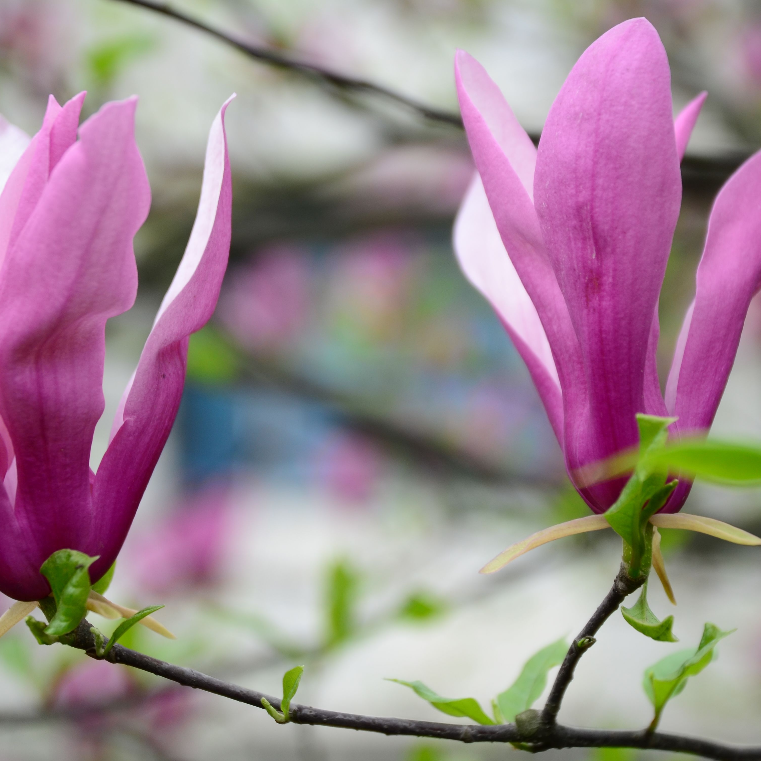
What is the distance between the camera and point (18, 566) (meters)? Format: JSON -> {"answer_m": 0.232}
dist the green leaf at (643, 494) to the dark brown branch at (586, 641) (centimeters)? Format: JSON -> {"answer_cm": 3.2}
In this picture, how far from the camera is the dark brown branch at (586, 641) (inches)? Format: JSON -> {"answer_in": 9.3}
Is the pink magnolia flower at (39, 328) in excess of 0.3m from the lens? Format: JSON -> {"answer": false}
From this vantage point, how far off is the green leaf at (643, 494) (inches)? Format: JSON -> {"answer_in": 8.8}
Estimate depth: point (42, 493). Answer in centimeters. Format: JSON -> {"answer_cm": 23.2}
